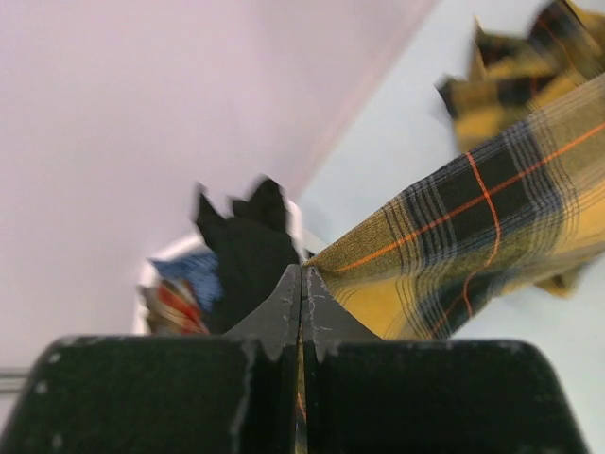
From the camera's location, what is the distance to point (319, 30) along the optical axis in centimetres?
54.4

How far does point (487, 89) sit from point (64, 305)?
64.3cm

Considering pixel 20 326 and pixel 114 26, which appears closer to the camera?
pixel 114 26

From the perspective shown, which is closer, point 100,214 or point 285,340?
point 285,340

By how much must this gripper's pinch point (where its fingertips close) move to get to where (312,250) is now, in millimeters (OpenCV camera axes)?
(6, 10, 335)

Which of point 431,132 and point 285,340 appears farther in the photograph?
point 431,132

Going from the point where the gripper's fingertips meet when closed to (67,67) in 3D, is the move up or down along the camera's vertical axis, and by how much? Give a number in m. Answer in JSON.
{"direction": "up", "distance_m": 0.192}

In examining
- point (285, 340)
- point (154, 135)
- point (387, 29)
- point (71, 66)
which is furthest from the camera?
point (387, 29)

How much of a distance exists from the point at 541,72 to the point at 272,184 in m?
0.340

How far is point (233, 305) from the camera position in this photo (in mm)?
423

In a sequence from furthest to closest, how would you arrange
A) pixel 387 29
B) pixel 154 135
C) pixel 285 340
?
1. pixel 387 29
2. pixel 154 135
3. pixel 285 340

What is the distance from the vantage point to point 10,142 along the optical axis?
1.310 feet

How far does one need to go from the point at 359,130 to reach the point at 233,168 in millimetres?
218

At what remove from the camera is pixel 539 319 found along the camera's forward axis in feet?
1.264

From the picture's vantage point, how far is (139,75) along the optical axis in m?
0.438

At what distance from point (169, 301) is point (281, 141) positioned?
301 millimetres

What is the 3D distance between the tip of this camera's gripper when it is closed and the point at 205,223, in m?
0.355

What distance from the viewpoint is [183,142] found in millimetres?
512

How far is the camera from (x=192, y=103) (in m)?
0.491

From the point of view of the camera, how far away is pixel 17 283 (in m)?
0.476

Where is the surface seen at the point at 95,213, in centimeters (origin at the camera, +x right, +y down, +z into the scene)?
(-28.8, -2.0, 49.0)

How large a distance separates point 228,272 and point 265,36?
0.328m

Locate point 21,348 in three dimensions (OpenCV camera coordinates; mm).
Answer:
(-417, 173, 524)

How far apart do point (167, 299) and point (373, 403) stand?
505 mm

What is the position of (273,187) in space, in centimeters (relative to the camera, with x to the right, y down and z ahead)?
(-4.1, -4.6, 41.7)

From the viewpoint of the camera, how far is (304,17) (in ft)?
1.711

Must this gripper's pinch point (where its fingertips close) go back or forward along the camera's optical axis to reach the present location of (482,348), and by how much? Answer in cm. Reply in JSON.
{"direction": "back", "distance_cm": 11.6}
